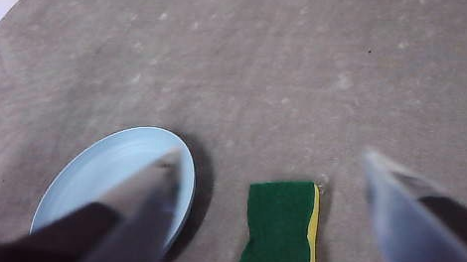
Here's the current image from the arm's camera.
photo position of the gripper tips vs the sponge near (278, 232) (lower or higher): Higher.
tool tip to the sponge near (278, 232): 30 cm.
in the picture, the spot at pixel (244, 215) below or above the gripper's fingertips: Below.
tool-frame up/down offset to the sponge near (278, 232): Down 21 cm.
